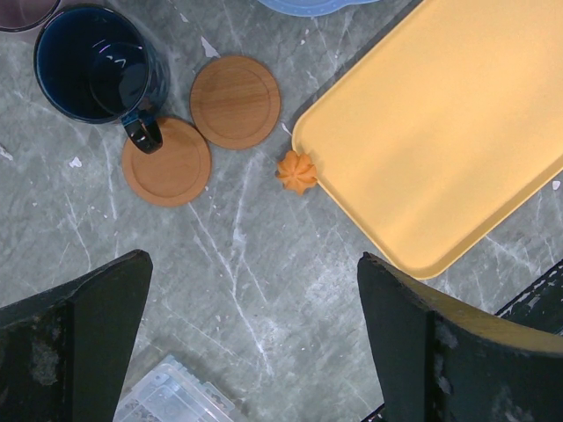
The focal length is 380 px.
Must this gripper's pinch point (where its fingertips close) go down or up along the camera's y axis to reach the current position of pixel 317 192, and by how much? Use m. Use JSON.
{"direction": "up", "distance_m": 0.038}

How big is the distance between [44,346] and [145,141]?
0.26 m

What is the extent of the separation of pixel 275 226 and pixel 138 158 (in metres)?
0.16

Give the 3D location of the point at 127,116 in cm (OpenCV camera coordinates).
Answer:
(-12.4, -7.6, 30.1)

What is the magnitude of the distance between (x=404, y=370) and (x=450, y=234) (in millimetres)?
348

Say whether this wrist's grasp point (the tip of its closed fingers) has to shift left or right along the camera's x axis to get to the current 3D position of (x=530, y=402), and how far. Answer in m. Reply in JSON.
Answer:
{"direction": "right", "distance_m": 0.048}

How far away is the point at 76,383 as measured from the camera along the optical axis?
9.0 centimetres

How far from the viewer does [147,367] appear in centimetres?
42.4

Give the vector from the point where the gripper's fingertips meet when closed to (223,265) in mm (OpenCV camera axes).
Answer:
(-51, 41, 259)

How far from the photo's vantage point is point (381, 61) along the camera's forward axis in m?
0.38

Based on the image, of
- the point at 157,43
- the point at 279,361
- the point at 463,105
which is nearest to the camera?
the point at 157,43

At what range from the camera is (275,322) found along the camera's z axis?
422 mm

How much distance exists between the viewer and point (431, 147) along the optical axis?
396mm

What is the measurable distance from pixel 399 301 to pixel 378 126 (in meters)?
0.31

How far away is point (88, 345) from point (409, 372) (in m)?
0.08

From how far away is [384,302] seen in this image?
0.12 meters

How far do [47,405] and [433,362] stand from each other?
8.4 cm

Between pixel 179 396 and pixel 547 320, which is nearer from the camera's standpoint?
pixel 179 396

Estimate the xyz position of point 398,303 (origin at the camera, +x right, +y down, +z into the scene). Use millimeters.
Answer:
(31, 25, 104)

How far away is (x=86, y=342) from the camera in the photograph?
9.6cm

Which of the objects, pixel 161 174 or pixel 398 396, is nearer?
pixel 398 396

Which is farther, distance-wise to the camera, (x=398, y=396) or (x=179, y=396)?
(x=179, y=396)

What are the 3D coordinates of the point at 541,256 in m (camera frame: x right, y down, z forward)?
(0.286, 0.050, 0.425)

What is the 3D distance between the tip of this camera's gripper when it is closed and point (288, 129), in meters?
0.26

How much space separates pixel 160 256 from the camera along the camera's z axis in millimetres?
403

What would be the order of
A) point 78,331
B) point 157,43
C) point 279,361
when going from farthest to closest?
point 279,361 > point 157,43 > point 78,331

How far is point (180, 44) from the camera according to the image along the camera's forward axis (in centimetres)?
36.8
